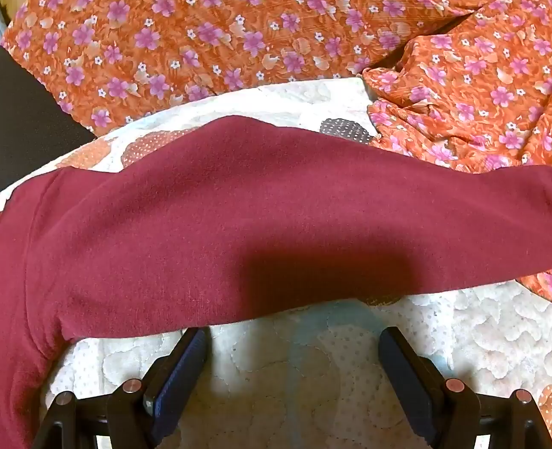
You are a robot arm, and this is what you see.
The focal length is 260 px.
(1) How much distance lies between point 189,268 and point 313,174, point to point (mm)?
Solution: 86mm.
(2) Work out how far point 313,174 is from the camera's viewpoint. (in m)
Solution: 0.151m.
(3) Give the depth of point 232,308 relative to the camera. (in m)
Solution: 0.112m.
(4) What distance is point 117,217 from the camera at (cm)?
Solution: 12.9cm.
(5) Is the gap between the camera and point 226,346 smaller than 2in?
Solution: Nope.
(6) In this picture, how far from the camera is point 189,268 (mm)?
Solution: 117mm.
